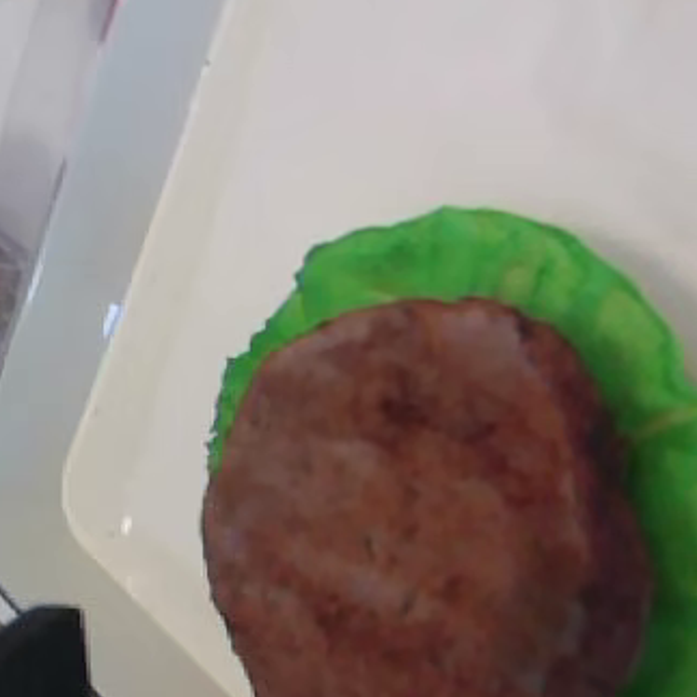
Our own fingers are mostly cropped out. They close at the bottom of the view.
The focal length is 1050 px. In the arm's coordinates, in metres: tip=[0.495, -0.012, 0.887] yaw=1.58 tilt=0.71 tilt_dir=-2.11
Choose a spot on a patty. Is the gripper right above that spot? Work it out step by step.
Patty: pixel (430, 570)
Spot straight below the gripper: (610, 608)
Gap right in the image ≈ -0.027 m
Gap up in the image ≈ 0.005 m
Image right, in the arm's axes = (cos(yaw), sin(yaw)) = (cos(1.58), sin(1.58)) = (-0.009, 1.000)
Image up, in the arm's axes = (-sin(yaw), cos(yaw)) = (-1.000, -0.009)
Move = gap right × image right + gap up × image up = -0.027 × (-0.009, 1.000) + 0.005 × (-1.000, -0.009) = (-0.005, -0.027) m
New position = tip + move = (0.495, -0.012) + (-0.005, -0.027) = (0.490, -0.039) m
Distance to move = √((-0.005)² + (-0.027)²) = 0.027 m
Lined up (within 0.02 m)? 0.027 ≥ 0.02, so no
